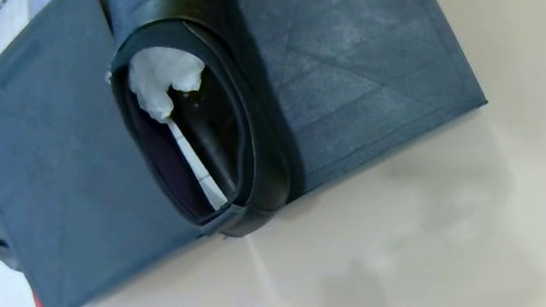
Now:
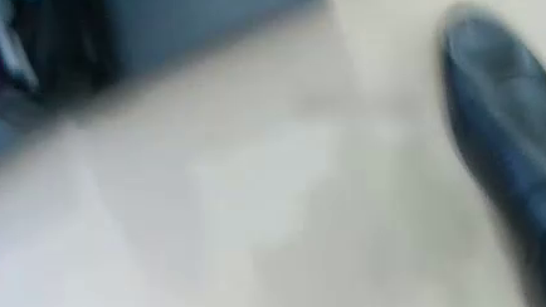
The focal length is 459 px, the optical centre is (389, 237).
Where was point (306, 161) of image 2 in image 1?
[480, 257]
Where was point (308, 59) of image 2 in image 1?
[474, 165]
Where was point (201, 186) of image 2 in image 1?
[385, 283]
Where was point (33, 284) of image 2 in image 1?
out of view
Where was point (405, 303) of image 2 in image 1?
out of view
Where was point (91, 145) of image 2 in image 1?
[270, 247]
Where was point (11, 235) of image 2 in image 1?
out of view
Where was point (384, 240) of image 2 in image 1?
out of view
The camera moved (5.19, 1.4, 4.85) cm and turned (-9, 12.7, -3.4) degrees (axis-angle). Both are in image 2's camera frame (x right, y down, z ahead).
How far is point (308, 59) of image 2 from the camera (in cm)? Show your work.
Same point in image 1: (474, 165)
Lens distortion: too large to triangulate
Depth ≈ 30.9 cm
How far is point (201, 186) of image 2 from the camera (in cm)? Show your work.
Same point in image 1: (385, 283)
Lens distortion: too large to triangulate
Depth ≈ 31.8 cm
